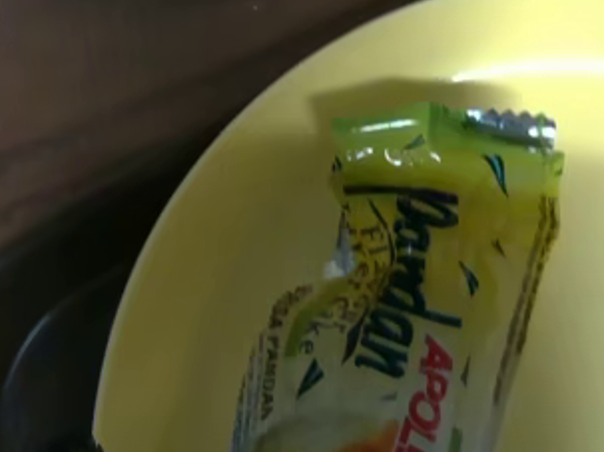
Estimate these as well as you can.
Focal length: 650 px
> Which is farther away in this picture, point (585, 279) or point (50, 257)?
point (50, 257)
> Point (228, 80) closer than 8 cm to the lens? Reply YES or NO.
NO
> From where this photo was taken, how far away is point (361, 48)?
about 13 cm
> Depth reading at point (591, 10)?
about 13 cm
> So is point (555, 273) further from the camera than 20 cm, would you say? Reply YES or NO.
NO
